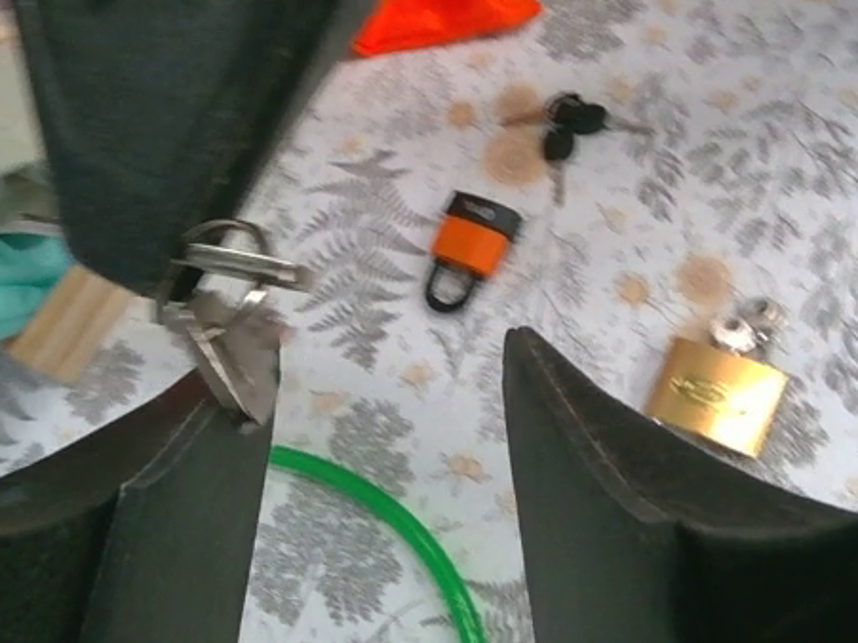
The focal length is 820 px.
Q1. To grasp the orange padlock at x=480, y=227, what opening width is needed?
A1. Approximately 3.9 centimeters.

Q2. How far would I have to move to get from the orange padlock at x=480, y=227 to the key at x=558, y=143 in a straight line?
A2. Approximately 7.9 centimeters.

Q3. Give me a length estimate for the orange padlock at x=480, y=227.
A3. Approximately 7.1 centimeters.

